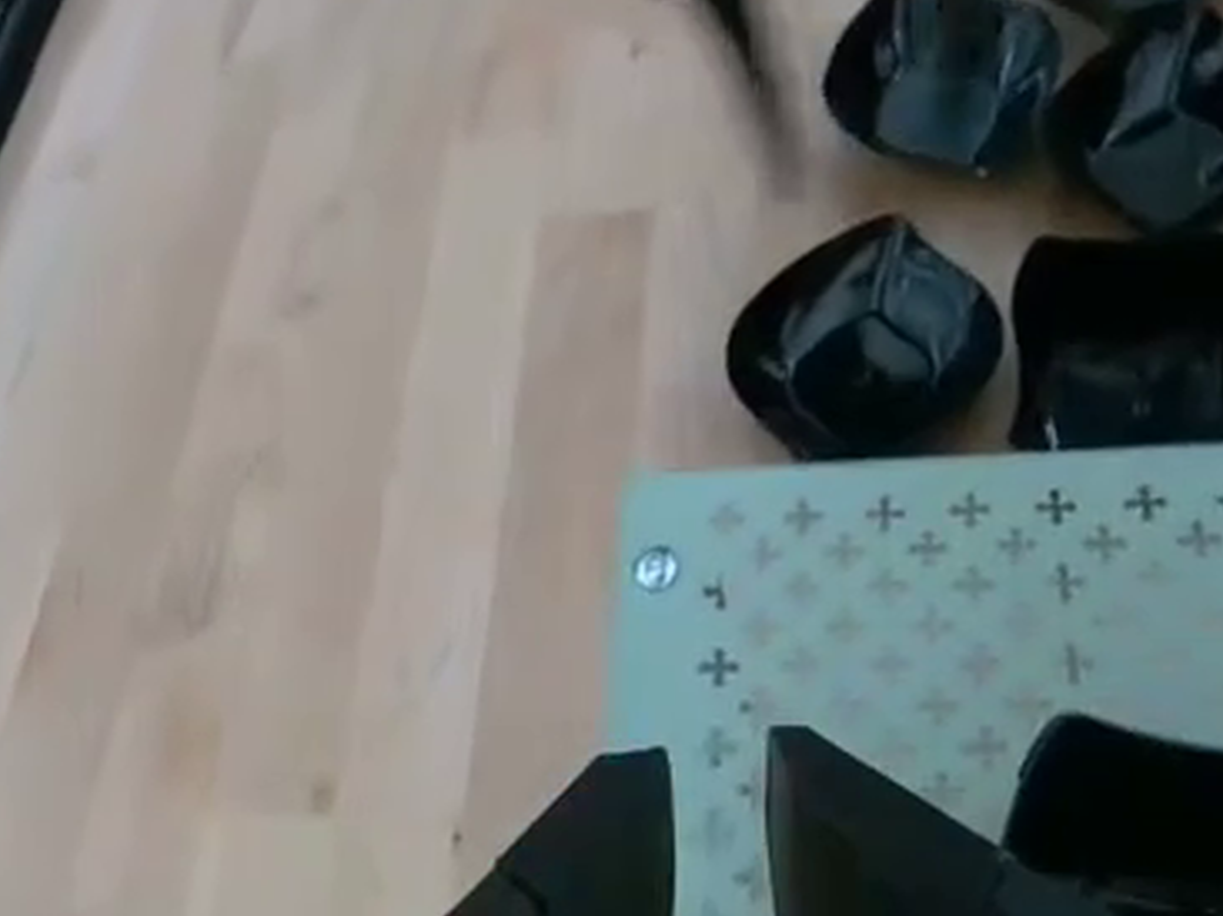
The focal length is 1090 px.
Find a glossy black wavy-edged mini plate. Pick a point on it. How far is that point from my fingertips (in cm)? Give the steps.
Where the fingertips would meet: at (703, 765), depth ≈ 11.0 cm
Glossy black wavy-edged mini plate: at (867, 335), depth ≈ 36.1 cm
Forward = object depth − fingertip depth = 36.1 − 11.0 = 25.1 cm
Right of the fingertips ≈ 7.8 cm
Down from the fingertips ≈ -9.9 cm
Distance = √(forward² + right² + down²) = √(25.1² + 7.8² + (-9.9)²) = 28.1 cm
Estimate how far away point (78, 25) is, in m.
0.589
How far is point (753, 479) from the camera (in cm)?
22.6
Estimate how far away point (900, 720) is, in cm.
19.8
